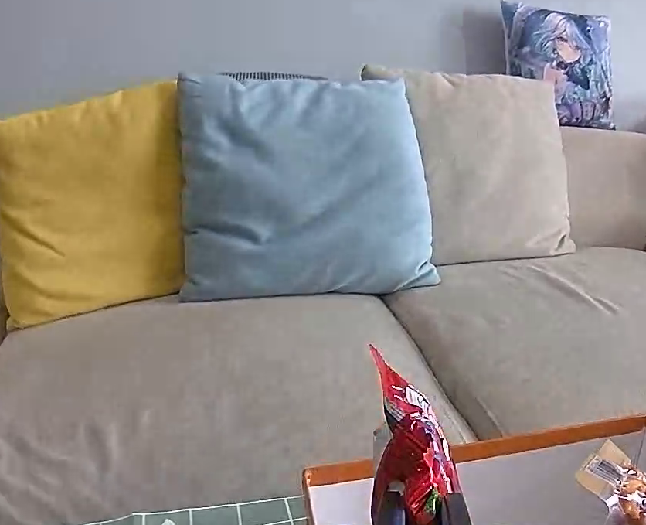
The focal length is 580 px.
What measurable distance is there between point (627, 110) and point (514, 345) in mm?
1068

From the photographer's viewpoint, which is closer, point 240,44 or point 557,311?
point 557,311

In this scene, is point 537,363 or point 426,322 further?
point 426,322

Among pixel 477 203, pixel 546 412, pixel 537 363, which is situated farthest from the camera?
pixel 477 203

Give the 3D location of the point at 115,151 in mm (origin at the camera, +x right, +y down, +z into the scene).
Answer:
(-375, -207, 979)

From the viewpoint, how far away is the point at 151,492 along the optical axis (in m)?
0.529

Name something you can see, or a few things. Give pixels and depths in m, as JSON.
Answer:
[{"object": "beige sofa", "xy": [272, 356], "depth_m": 0.757}, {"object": "peanut packet", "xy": [631, 499], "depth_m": 0.164}, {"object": "red snack bag", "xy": [415, 464], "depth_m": 0.134}, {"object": "orange box", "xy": [504, 444], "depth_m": 0.388}]

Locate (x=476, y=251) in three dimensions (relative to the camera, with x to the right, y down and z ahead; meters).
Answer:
(0.288, -0.024, 1.066)

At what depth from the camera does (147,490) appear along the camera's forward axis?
53.3 cm

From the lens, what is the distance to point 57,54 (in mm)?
1176

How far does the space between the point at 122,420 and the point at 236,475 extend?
17.8 cm

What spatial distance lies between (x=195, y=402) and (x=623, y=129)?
1392mm

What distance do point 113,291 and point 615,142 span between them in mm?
1195

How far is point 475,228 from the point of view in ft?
3.496

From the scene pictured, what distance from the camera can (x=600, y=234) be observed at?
1233 mm

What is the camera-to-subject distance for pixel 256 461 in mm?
567

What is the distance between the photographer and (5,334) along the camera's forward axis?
0.994m

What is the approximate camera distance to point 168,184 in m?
1.002
